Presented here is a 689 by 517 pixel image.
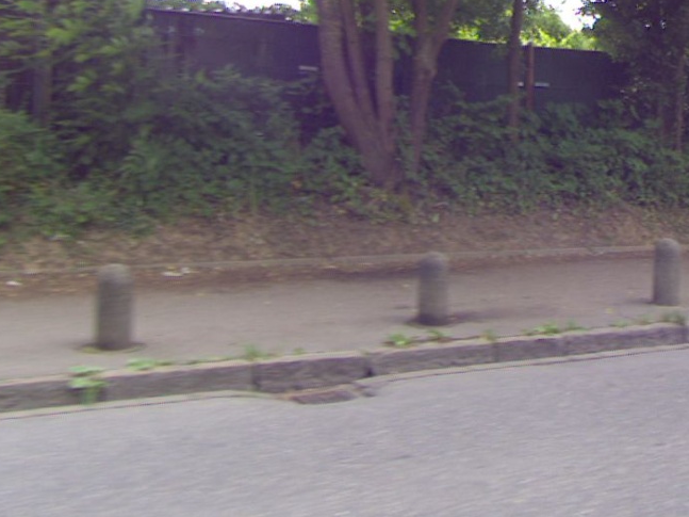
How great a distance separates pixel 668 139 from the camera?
50.2ft

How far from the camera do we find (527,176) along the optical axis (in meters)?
13.7

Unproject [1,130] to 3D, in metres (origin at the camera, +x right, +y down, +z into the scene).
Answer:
(-3.38, -1.24, 10.83)

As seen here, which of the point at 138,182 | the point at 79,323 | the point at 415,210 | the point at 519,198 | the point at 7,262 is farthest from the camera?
the point at 519,198

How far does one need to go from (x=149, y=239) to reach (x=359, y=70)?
131 inches

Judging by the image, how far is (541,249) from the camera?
12418mm

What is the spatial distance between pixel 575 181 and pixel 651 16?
3.16 metres

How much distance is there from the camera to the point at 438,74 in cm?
1468

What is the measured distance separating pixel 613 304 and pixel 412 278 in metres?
2.03

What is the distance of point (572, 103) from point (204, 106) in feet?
18.8

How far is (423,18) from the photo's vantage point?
12924 mm

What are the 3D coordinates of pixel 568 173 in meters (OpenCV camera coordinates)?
(2.97, -1.07, 13.65)

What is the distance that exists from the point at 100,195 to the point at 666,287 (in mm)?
5769

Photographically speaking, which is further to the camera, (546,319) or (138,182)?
(138,182)

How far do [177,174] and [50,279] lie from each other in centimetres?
237

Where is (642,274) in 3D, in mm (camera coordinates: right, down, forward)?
(3142, 170, 10840)

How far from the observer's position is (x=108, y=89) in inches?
452

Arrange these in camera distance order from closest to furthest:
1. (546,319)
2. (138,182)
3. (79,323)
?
1. (79,323)
2. (546,319)
3. (138,182)

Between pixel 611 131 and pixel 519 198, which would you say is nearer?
pixel 519 198

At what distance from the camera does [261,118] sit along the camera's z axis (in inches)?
502

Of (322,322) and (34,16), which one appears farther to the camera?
(34,16)

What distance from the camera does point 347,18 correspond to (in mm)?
12453

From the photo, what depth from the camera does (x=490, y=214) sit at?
12961 millimetres
